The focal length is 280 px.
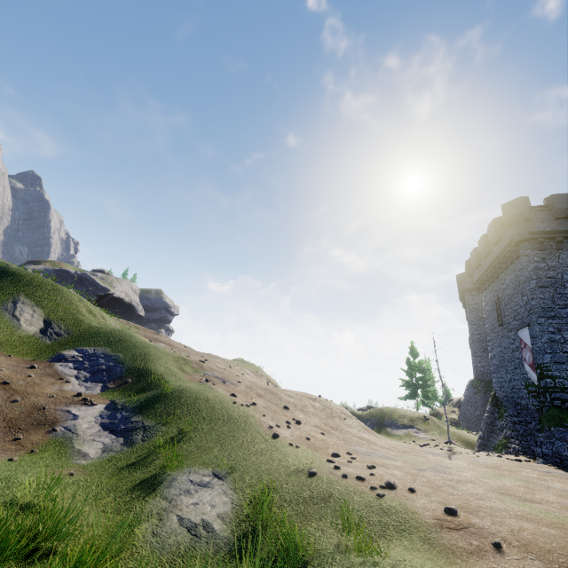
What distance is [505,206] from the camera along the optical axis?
21359 mm

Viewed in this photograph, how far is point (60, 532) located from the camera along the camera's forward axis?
4.82 metres

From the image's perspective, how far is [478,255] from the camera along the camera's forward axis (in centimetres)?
2750

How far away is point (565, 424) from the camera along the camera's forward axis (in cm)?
1571

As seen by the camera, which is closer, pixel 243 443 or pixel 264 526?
pixel 264 526

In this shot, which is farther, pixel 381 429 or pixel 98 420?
pixel 381 429

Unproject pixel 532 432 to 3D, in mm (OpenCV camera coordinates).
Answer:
(16038, 9577, 18297)

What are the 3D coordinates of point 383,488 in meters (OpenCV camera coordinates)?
(2.71, 5.56, 7.72)

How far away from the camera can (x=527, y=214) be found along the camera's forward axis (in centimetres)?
2023

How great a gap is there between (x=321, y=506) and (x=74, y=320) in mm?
20980

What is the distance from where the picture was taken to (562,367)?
1727cm

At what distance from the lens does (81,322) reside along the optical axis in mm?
20500

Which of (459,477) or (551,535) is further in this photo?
(459,477)

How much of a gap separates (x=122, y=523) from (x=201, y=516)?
1.60 meters

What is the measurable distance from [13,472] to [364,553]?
25.8 feet

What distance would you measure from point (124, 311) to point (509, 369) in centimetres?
7492

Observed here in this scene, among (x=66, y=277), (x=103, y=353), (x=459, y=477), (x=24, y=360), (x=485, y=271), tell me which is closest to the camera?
(x=459, y=477)

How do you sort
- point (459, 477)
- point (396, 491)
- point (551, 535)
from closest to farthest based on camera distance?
point (551, 535)
point (396, 491)
point (459, 477)

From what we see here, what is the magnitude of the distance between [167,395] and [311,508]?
804cm

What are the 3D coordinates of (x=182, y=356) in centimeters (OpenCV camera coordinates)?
(-696, 495, 1945)

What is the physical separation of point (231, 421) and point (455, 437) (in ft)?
83.2

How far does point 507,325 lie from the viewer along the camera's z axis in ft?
75.3

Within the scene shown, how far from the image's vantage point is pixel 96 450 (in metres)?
8.83
